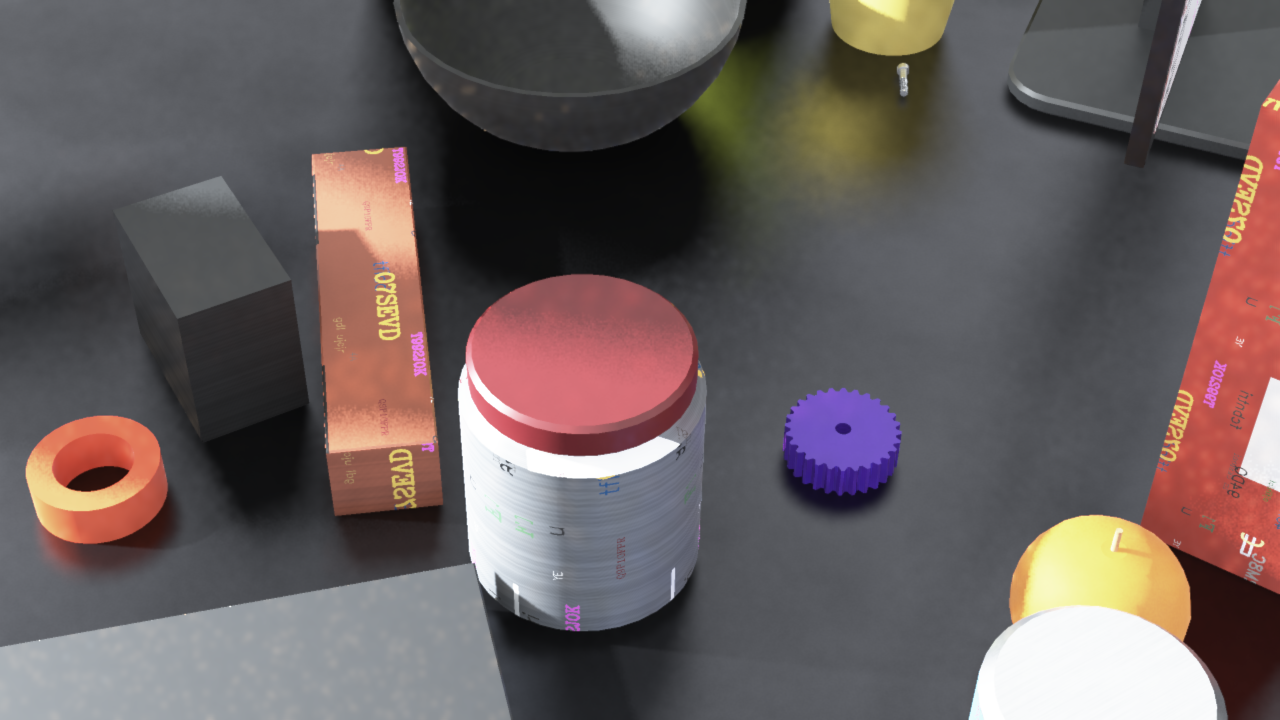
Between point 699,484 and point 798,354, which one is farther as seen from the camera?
point 798,354

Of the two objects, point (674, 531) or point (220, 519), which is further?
point (220, 519)

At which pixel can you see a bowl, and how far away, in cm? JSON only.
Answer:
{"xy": [570, 63], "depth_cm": 99.2}

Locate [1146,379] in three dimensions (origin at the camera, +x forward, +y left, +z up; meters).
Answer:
(0.832, -0.220, -0.008)

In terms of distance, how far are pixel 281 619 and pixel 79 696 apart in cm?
7.4

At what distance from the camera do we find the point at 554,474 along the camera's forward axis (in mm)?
663

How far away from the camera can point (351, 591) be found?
70.4cm

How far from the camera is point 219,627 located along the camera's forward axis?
2.268 ft

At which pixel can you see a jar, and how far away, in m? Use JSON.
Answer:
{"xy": [583, 451], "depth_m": 0.658}

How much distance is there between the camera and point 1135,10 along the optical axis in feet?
3.360

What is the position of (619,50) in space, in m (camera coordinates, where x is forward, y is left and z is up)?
(0.997, 0.011, 0.161)

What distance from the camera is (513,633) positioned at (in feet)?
2.383

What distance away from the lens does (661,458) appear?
0.670 metres

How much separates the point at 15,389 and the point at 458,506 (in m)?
0.204

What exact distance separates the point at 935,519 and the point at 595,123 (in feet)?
0.819

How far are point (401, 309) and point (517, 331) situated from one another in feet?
0.423

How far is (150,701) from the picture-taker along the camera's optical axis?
2.189 feet

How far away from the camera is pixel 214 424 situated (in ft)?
2.604

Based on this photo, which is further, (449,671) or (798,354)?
(798,354)
